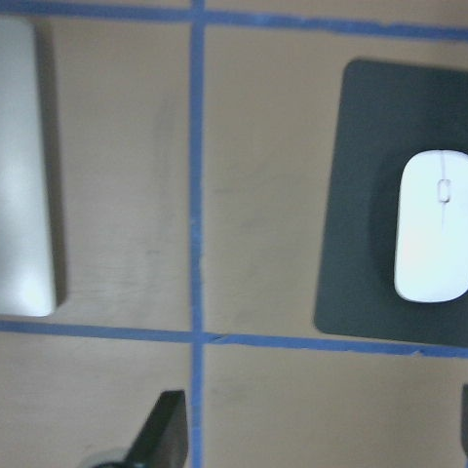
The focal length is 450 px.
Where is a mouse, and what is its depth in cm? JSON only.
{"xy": [440, 218], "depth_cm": 31.5}
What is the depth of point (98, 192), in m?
0.332
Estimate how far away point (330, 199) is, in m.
0.334
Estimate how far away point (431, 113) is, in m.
0.320
